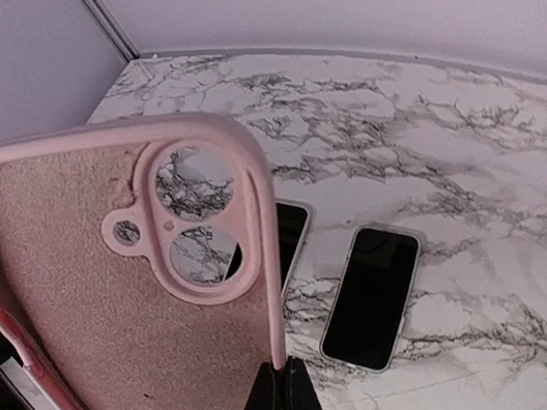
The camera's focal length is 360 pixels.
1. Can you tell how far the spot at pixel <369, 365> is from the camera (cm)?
The spot at pixel <369, 365> sits about 31.7 centimeters away.
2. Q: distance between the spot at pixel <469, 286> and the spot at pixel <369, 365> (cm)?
roughly 13.3 centimeters
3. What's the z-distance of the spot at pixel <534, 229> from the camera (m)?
0.329 meters or so.
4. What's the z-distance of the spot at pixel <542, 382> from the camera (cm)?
Close to 25.4 centimeters.
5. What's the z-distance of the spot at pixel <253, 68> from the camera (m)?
The depth is 0.598 meters.
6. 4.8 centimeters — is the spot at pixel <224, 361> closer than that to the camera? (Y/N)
N
